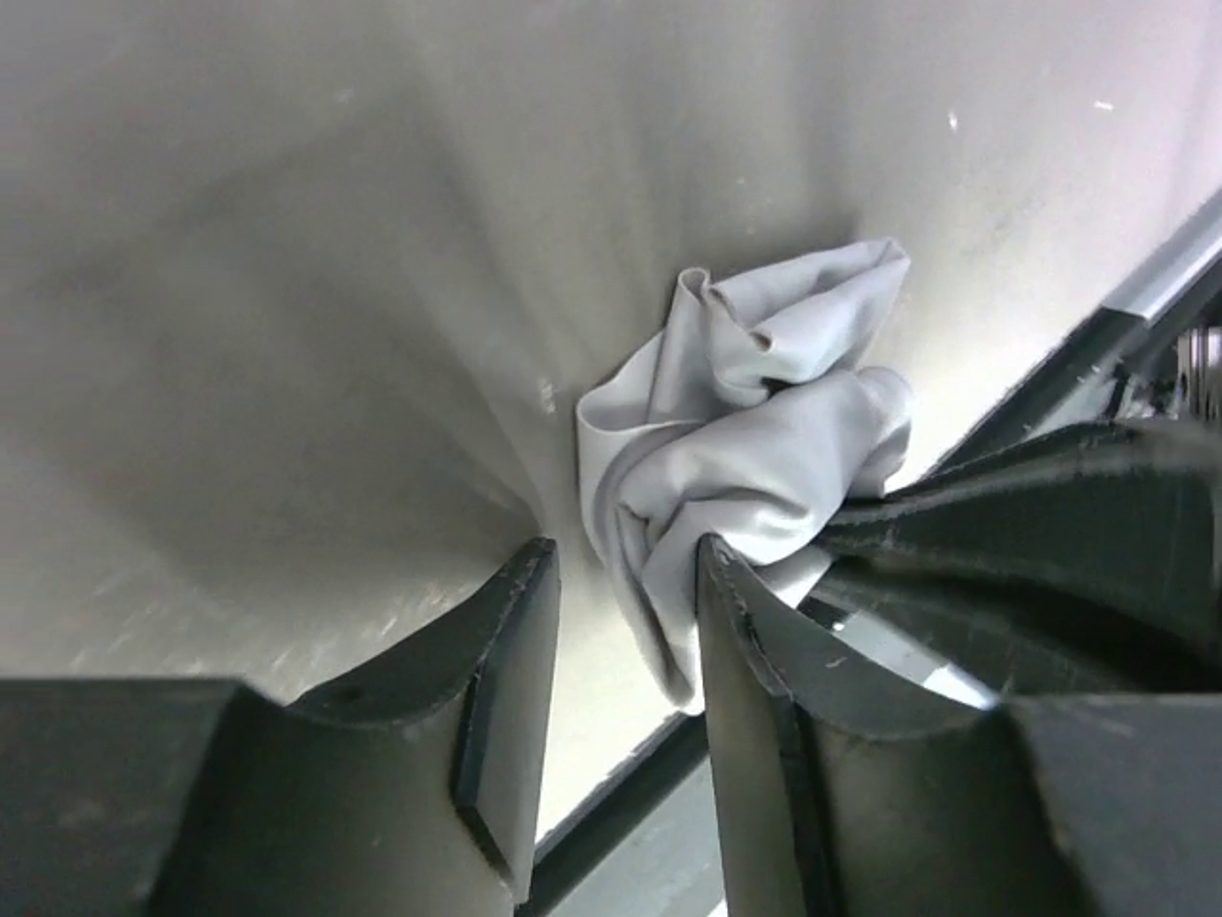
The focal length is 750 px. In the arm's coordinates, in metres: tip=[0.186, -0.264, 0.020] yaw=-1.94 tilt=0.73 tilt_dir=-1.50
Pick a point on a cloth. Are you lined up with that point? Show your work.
Cloth: at (739, 425)
Where the gripper would land, going straight down: (612, 545)
Offset right in the image ~ 0.026 m
Offset up in the image ~ 0.022 m
Image right, in the arm's axes = (cos(yaw), sin(yaw)) = (cos(-1.94), sin(-1.94)) = (-0.361, -0.933)
Image up, in the arm's axes = (-sin(yaw), cos(yaw)) = (0.933, -0.361)
Move = offset right * image right + offset up * image up = 0.026 * (-0.361, -0.933) + 0.022 * (0.933, -0.361) = (0.011, -0.032) m
Target = tip + move = (0.186, -0.264) + (0.011, -0.032) = (0.197, -0.296) m
Length of the move = sqrt(0.011**2 + (-0.032)**2) = 0.034 m
Lined up (within 0.02 m)? 0.034 >= 0.02, so no
